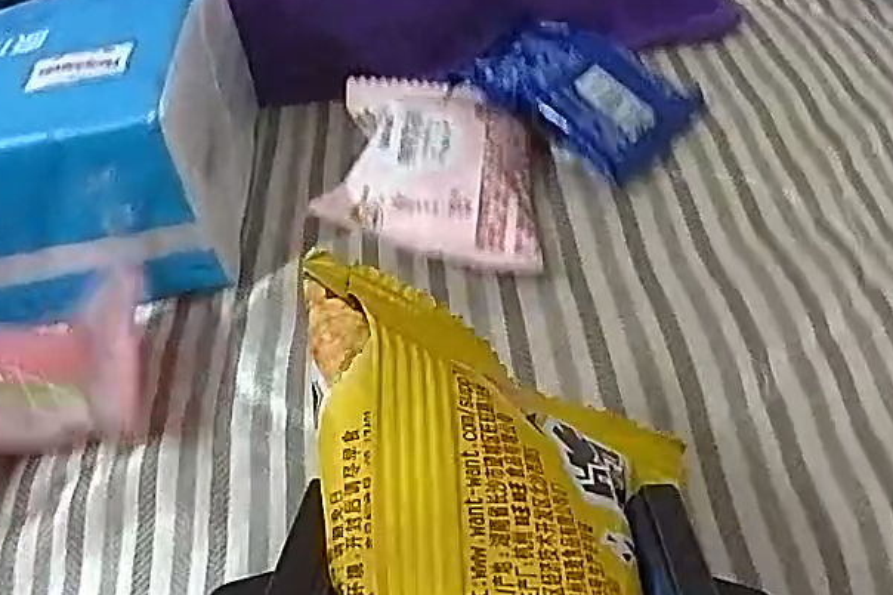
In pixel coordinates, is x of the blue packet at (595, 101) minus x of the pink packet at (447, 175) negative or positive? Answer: positive
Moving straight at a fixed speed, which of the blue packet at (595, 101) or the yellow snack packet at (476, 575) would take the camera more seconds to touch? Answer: the blue packet
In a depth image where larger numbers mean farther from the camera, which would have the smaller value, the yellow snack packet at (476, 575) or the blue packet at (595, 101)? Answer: the yellow snack packet
